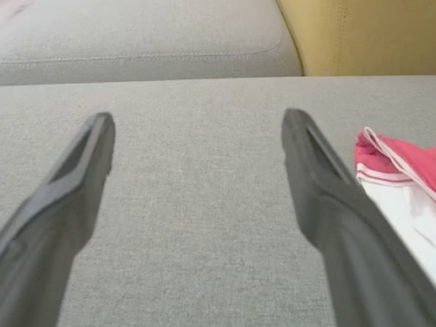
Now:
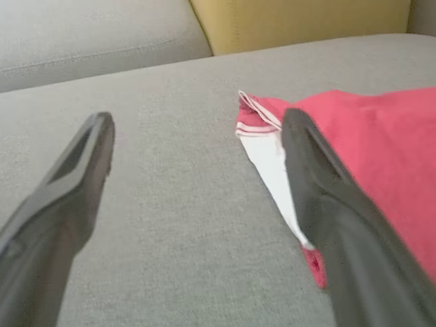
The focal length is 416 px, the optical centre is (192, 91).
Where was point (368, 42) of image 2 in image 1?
out of view
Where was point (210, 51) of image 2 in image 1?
[302, 68]
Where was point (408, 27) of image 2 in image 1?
out of view
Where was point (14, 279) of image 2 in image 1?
on the gripper
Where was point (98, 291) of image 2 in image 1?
out of view
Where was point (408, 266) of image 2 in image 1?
on the gripper
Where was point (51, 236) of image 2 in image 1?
on the gripper
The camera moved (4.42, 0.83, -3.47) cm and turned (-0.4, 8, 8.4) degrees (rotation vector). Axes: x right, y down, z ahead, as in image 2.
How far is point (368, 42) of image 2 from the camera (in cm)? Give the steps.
Same point in image 1: out of view, so can't triangulate
Depth ≈ 52.4 cm
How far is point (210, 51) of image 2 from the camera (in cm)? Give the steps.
Same point in image 1: (302, 68)
Lens distortion: small
Corrected for the turn = (302, 68) rotated by (0.4, -8, -8.4) degrees = (237, 54)
Disparity in x = 237 - 210 = 27 px
Pixels from centre = 237 - 192 = 45 px
Depth = (focal length * move right - pixels from centre * move ahead) / disparity = (416 * 4.42 - 45 * (-3.47)) / 27 = (1838.72 - (-156.15)) / 27 = 1994.87 / 27 = 73.9 cm
